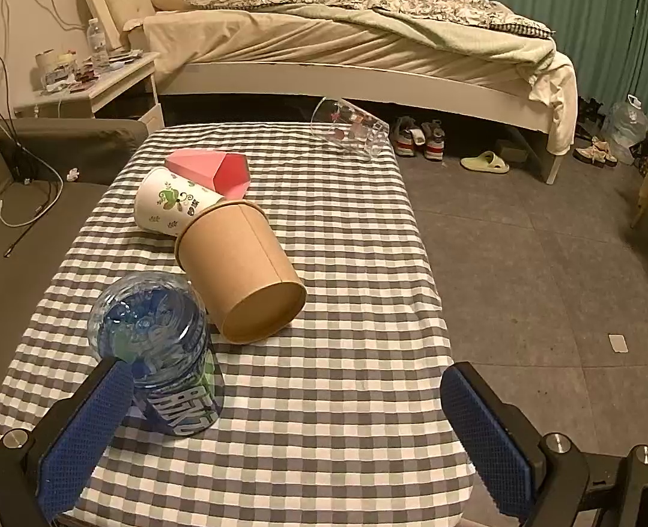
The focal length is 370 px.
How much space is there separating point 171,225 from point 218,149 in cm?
21.9

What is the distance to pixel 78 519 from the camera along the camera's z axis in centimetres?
17.1

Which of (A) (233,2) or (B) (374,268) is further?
(A) (233,2)

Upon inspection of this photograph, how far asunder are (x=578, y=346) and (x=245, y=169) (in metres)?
1.054

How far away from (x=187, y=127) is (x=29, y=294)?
1.462ft

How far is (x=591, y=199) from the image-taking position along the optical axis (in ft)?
4.897

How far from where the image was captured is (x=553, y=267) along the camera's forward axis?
1.135 meters

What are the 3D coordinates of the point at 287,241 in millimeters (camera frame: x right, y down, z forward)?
(-38, -23, 384)

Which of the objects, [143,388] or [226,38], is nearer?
[143,388]

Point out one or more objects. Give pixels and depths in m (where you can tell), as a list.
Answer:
- checked table (348, 392): 0.270 m
- bed (348, 50): 1.248 m
- pink cup (210, 167): 0.376 m
- clear plastic cup (348, 130)
- blue see-through plastic cup (149, 332)
- brown paper cup (241, 265): 0.258 m

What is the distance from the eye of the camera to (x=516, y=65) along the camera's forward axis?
1172mm

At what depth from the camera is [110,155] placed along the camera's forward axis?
2.531 ft

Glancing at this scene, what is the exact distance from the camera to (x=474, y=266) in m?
1.113

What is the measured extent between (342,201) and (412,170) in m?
1.147

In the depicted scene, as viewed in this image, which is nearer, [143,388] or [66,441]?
[66,441]

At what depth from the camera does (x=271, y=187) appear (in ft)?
1.481

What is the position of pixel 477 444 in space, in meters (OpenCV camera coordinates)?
(0.041, 0.047, 0.083)

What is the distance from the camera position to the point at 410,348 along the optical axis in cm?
30.1
